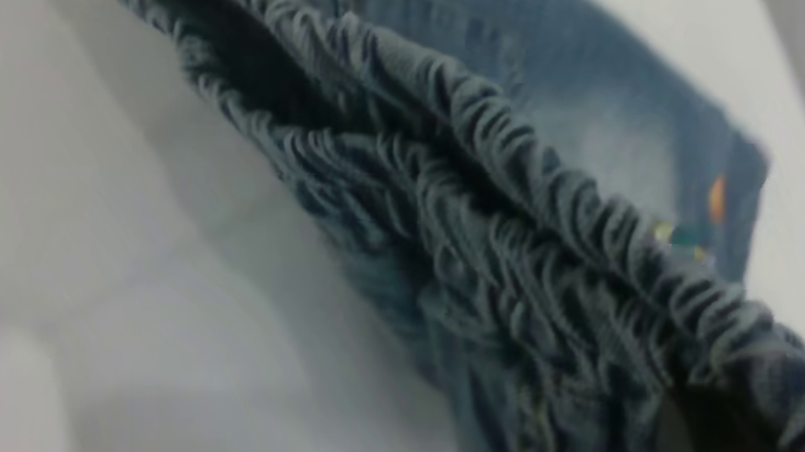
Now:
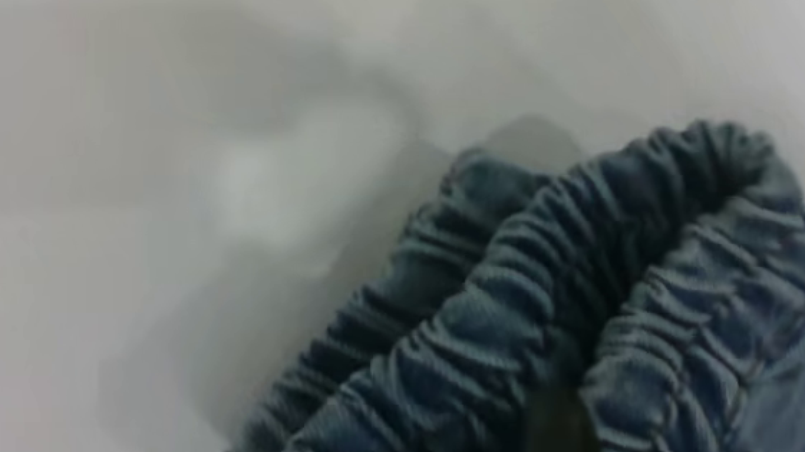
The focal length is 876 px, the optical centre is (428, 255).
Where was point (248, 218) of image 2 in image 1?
out of view
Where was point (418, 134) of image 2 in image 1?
out of view
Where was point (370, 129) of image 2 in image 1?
out of view
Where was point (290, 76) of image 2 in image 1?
out of view
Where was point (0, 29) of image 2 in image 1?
out of view
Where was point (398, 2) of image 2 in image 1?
out of view
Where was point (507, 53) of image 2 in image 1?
out of view
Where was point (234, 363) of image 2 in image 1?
out of view
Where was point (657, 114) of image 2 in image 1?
out of view
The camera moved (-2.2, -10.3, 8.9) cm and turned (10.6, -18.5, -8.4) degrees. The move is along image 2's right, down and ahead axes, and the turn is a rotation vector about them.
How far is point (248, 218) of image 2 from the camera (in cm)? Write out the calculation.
In image 1: out of view, so can't triangulate
Depth ≈ 18.4 cm
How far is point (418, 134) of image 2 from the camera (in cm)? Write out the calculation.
In image 1: out of view, so can't triangulate
Depth ≈ 19.9 cm
